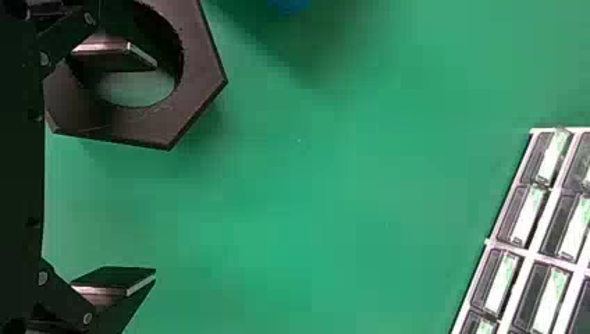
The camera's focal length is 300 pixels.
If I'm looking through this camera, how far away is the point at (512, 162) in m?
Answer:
0.384 m.
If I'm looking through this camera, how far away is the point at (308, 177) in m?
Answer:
0.269 m.
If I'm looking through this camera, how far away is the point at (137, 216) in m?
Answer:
0.215 m.
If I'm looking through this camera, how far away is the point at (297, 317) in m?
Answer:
0.271 m.
